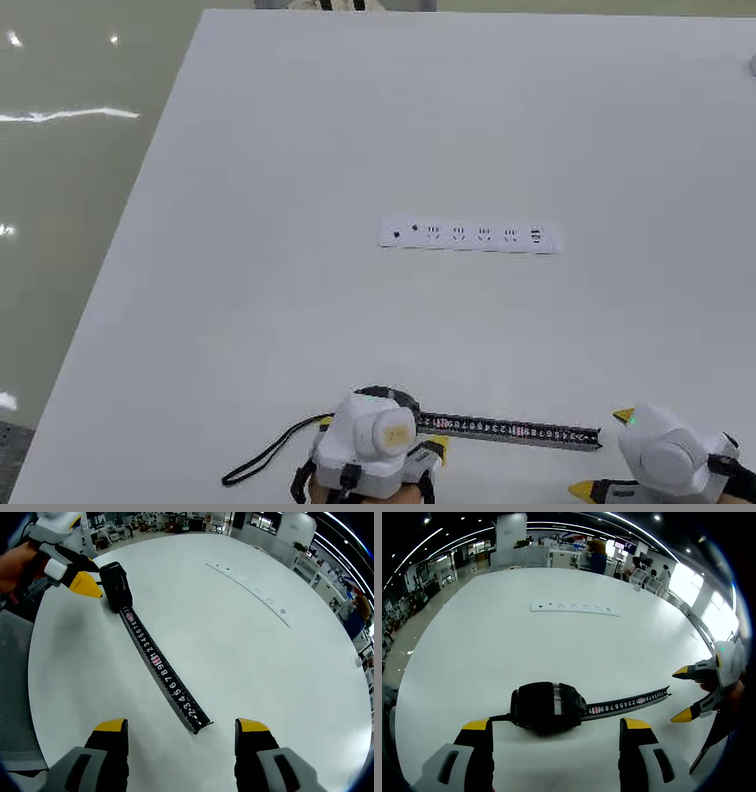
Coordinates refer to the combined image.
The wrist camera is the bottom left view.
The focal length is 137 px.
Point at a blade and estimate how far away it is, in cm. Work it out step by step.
Location: (161, 667)
Edge pixels: (152, 675), (169, 663)
Size in pixels = √((169 - 152)² + (675 - 663)²) = 21 px
Real size ≈ 2.7 cm
Depth = focal length · real size / size in pixels = 137 · 2.7 / 21 = 17.6 cm
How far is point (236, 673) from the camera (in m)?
0.187
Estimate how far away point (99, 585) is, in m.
0.286
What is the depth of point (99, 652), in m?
0.193
